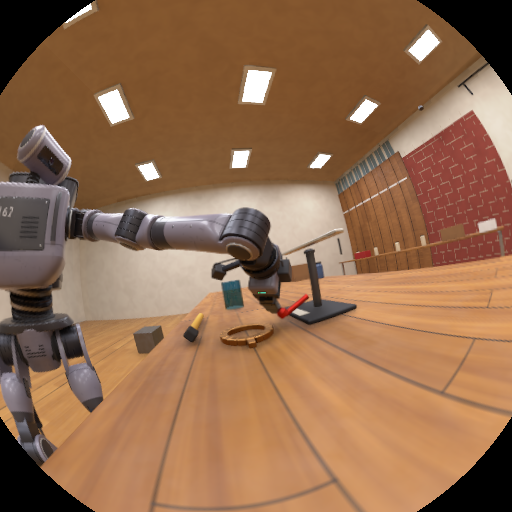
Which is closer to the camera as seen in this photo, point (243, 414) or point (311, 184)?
point (243, 414)

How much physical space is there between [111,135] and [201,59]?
2.426 meters

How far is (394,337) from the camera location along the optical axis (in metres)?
0.175

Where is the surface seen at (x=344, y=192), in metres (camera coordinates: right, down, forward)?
(3.479, -2.496, 6.288)

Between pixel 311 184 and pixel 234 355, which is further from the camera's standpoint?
pixel 311 184

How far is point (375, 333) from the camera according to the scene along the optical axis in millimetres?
209

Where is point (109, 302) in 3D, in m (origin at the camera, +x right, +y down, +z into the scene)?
(-4.944, 1.569, 4.615)

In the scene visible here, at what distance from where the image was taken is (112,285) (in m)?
4.720

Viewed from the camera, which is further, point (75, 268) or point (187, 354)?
point (75, 268)

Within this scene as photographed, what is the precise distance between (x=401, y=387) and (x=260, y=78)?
3699 millimetres

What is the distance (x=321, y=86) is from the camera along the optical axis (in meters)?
2.273

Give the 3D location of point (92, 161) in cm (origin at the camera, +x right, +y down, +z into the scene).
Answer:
(-405.0, -234.1, 276.8)

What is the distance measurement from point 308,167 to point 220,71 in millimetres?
4335

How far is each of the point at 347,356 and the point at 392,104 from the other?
533.8cm

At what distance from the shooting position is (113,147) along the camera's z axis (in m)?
2.726

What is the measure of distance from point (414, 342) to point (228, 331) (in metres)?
0.322

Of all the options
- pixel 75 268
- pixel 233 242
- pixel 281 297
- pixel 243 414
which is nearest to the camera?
pixel 243 414

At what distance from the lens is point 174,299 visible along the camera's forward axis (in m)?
5.105

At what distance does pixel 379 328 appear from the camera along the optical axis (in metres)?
0.219

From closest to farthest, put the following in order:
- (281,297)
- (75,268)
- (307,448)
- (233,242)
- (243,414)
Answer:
(307,448), (243,414), (233,242), (281,297), (75,268)

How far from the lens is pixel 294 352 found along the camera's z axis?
0.226 m

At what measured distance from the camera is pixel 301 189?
6413mm

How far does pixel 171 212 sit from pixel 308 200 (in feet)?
15.996
